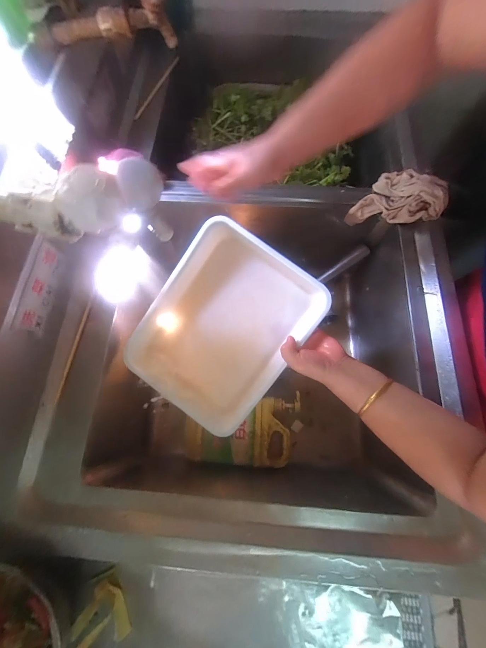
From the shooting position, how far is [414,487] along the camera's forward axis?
387 millimetres

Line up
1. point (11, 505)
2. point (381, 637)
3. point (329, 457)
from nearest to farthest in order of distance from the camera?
point (381, 637)
point (11, 505)
point (329, 457)

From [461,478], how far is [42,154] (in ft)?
2.305

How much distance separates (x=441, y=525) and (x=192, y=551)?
32.2 cm

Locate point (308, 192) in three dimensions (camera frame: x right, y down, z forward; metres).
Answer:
(0.127, -0.256, 0.496)

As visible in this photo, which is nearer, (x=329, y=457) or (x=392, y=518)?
(x=392, y=518)

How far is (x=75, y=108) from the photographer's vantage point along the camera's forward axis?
43.1 centimetres

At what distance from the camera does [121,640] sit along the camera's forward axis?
326mm

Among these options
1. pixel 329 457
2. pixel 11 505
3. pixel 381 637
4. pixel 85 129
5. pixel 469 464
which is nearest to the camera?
pixel 469 464

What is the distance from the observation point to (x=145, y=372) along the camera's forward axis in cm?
45.9

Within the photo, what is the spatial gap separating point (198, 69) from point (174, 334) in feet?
2.560

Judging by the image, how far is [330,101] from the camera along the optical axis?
327 mm

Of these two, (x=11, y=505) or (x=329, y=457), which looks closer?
(x=11, y=505)

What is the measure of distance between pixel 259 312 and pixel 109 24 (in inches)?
20.77

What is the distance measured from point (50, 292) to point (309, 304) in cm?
42.9

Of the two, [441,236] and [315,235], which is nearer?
[441,236]

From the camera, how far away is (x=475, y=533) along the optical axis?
31.8 centimetres

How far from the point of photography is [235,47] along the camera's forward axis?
2.278 feet

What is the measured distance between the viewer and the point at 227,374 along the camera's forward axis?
1.569 ft

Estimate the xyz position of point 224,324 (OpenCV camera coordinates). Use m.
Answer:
(-0.036, 0.002, 0.487)

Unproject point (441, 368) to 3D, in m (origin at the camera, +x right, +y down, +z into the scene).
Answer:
(0.309, 0.069, 0.397)

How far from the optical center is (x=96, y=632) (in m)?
0.313

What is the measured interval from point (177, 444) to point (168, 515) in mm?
270
